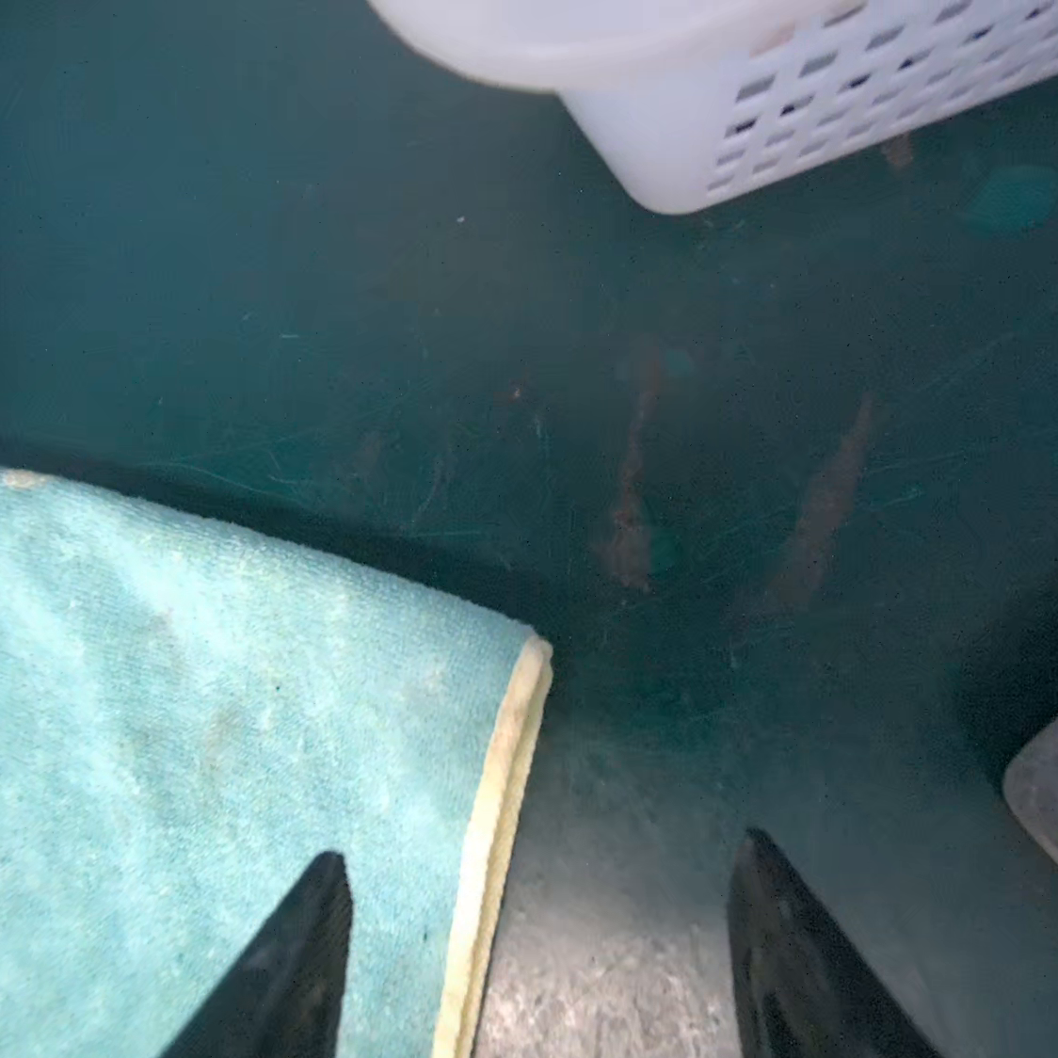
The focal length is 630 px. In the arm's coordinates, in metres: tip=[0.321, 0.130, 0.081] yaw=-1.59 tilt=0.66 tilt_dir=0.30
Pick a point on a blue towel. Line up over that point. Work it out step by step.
Blue towel: at (109, 703)
Going straight down, the gripper lands at: (568, 780)
Offset right in the picture ≈ -0.134 m
Offset up in the picture ≈ 0.016 m
Picture right, in the arm's axes = (cos(yaw), sin(yaw)) = (cos(-1.59), sin(-1.59)) = (-0.019, -1.000)
Picture up, in the arm's axes = (-sin(yaw), cos(yaw)) = (1.000, -0.019)
Move = offset right * picture right + offset up * picture up = -0.134 * (-0.019, -1.000) + 0.016 * (1.000, -0.019) = (0.019, 0.134) m
Target = tip + move = (0.321, 0.130) + (0.019, 0.134) = (0.340, 0.264) m
Length of the move = sqrt(0.019^2 + 0.134^2) = 0.135 m
Lined up before the move (within 0.02 m)? 0.135 >= 0.02, so no
